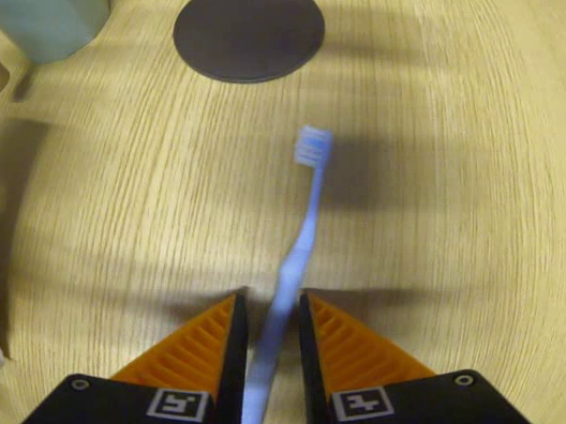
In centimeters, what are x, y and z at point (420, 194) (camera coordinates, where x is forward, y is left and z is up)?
(14.6, -6.2, 0.7)

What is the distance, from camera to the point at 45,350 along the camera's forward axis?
12.9 centimetres

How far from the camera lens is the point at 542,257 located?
0.466 feet

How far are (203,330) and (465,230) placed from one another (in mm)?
121

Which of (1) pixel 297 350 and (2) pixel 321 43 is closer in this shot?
(1) pixel 297 350

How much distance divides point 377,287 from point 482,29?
190mm

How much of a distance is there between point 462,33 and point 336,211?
0.150 metres

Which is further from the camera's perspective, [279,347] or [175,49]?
[175,49]

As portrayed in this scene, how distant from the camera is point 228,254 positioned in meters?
0.140

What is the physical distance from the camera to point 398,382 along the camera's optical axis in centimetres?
8.0

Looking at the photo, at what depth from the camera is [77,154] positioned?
14.5cm

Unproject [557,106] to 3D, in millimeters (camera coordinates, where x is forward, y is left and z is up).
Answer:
(157, -178, 64)

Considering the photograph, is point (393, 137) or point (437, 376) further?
point (393, 137)

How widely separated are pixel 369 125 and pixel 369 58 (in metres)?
0.045

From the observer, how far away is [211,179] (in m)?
0.145

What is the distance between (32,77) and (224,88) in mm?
125

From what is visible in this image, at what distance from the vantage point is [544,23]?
17.0cm

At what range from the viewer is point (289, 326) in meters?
0.138

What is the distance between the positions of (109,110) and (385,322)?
0.562 feet

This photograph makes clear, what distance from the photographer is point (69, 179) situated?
0.468 ft

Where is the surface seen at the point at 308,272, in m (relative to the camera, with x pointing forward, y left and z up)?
(0.140, -0.010, -0.029)
